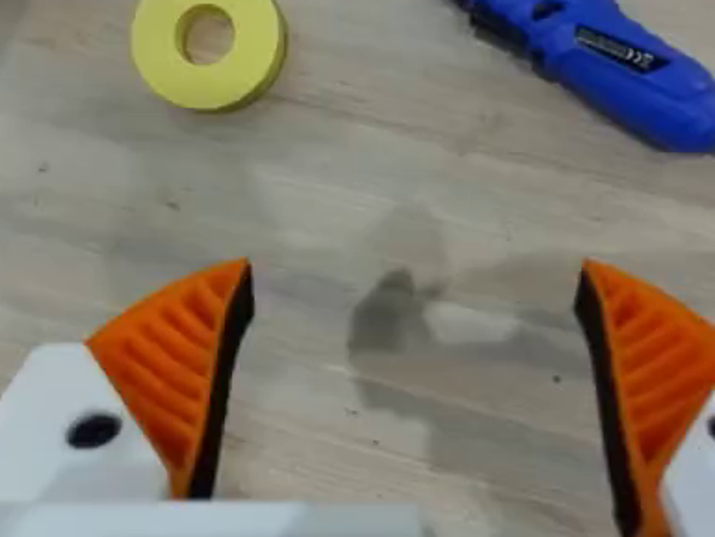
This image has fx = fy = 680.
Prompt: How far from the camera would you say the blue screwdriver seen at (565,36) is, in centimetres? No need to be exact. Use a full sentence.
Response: From where the picture was taken, the blue screwdriver seen at (565,36) is about 35 cm away.

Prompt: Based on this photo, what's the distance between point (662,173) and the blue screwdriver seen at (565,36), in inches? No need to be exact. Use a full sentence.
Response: Going straight from point (662,173) to the blue screwdriver seen at (565,36) covers 4 in.

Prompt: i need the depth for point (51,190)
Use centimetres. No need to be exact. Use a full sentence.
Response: The range from the camera to point (51,190) is 43 cm.

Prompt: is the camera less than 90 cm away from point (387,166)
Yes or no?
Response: yes

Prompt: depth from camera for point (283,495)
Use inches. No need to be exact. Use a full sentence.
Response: From where the picture was taken, point (283,495) is about 16 in away.

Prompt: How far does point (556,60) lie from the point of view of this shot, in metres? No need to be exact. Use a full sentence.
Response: The estimated depth of point (556,60) from the camera is 0.36 m.

